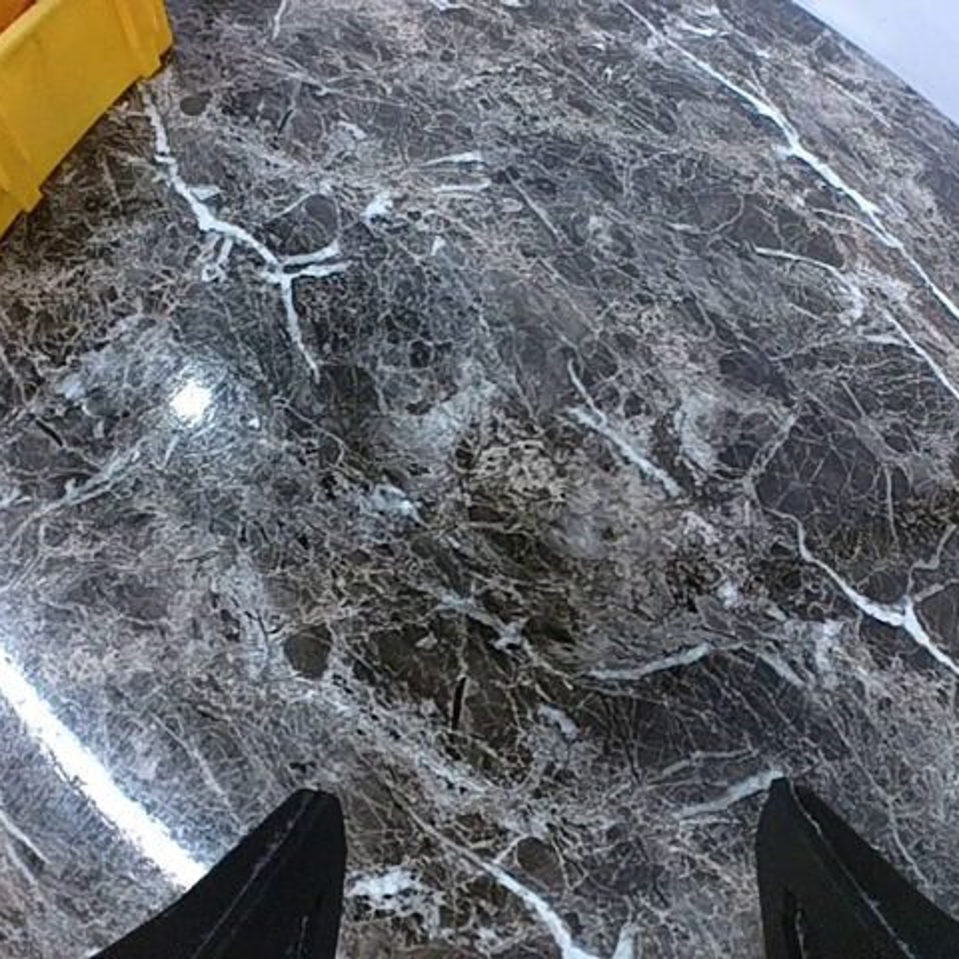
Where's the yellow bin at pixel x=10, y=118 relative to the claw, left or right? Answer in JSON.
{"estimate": "left"}
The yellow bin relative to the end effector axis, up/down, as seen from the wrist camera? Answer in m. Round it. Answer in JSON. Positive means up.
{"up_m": 0.14}
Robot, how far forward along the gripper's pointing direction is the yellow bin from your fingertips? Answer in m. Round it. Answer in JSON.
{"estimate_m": 0.16}
